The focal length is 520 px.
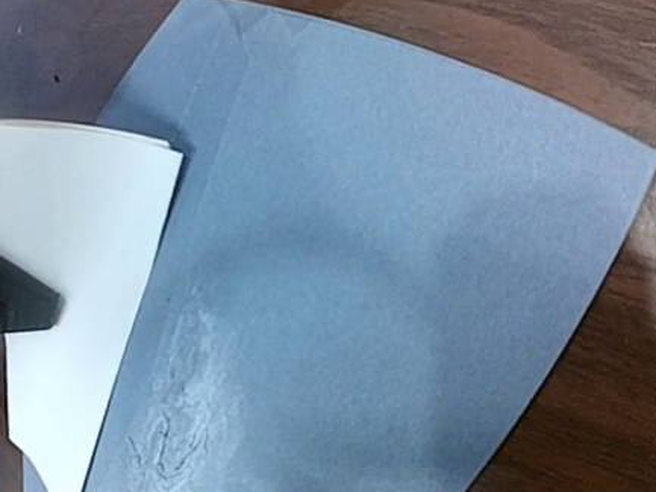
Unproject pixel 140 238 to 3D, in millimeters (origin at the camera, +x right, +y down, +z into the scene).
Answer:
(-52, -2, 135)

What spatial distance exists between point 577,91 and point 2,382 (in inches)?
9.08

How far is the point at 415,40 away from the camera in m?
0.101

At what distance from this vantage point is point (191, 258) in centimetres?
12.8

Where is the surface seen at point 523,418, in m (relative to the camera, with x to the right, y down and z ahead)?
(0.036, 0.030, 0.085)

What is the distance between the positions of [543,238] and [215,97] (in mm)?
87

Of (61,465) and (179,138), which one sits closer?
(179,138)

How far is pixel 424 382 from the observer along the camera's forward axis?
95 millimetres

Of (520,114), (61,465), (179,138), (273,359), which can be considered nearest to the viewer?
(520,114)

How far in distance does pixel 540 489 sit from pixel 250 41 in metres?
0.120

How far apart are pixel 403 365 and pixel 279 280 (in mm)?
34

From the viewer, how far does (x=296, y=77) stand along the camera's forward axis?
11.6 centimetres

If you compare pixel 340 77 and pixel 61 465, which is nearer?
pixel 340 77

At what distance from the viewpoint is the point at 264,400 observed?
114 millimetres

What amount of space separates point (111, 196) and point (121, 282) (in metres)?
0.026

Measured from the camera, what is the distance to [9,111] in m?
0.197

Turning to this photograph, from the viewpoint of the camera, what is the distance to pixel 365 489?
9.9 centimetres

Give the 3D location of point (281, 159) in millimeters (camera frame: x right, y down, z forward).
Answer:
(-11, -20, 116)

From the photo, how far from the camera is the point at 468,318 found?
9.2cm

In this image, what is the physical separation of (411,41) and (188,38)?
2.69 inches

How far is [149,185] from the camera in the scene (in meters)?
0.130

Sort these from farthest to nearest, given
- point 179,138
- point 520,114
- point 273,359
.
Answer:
point 179,138
point 273,359
point 520,114

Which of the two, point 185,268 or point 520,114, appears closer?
point 520,114
